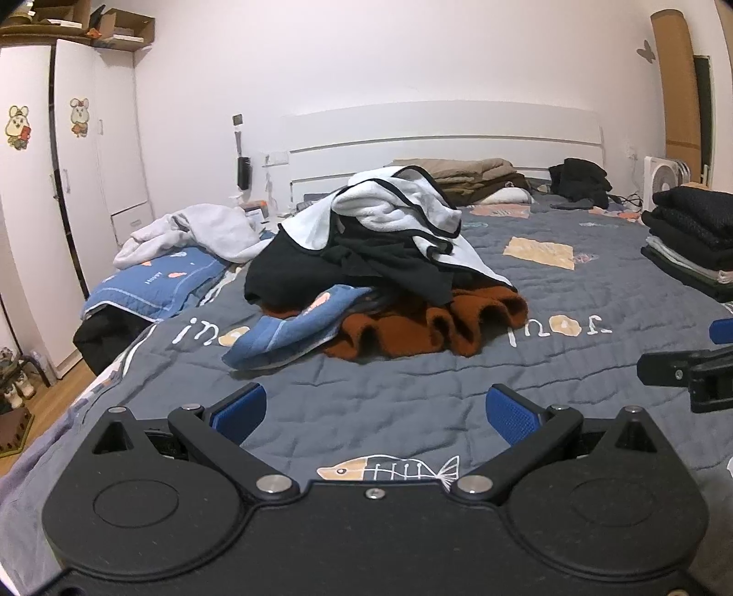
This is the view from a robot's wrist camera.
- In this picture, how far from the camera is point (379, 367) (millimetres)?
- 451 mm.
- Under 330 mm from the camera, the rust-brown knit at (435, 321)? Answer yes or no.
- No.
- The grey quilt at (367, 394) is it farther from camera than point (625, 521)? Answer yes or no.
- Yes.
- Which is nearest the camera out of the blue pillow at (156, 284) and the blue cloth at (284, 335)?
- The blue cloth.
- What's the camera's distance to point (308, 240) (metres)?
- 0.718 m.
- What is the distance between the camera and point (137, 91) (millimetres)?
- 1566 mm.
